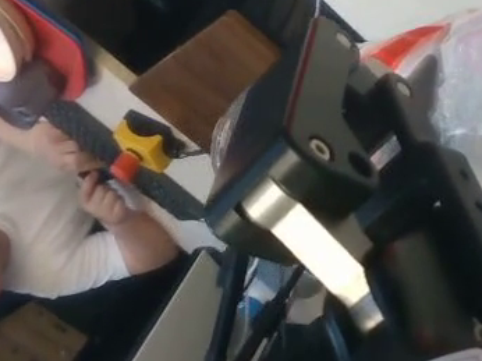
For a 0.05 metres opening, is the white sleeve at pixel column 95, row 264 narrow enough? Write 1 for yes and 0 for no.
0
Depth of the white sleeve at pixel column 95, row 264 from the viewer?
202.6 centimetres
